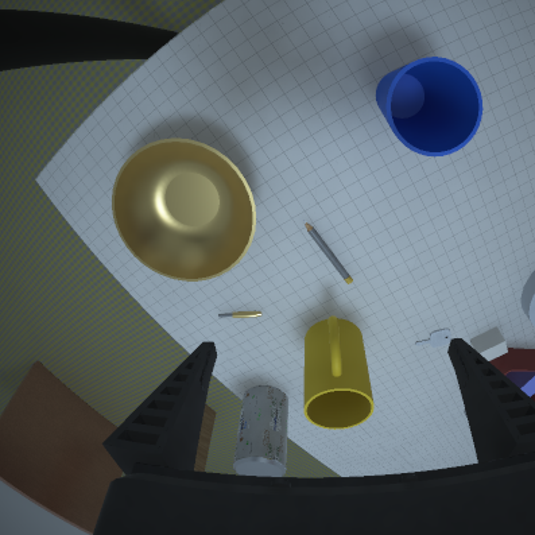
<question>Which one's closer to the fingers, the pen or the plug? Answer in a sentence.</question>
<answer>Of the pen and the plug, the manipulator's fingertips sit nearer to the pen.</answer>
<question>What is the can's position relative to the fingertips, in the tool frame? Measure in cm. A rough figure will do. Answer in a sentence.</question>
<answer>I can touch the can with my fingertips by moving 7 centimetres left, 28 centimetres down and 14 centimetres forward.</answer>
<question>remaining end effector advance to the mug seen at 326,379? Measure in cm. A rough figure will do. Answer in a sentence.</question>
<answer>The approach-axis offset between the TCP and the mug seen at 326,379 is 13 centimetres.</answer>
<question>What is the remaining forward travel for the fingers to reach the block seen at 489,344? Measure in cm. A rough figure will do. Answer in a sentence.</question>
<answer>Projected onto the approach axis, the distance from the fingertips to the block seen at 489,344 comes to 20 centimetres.</answer>
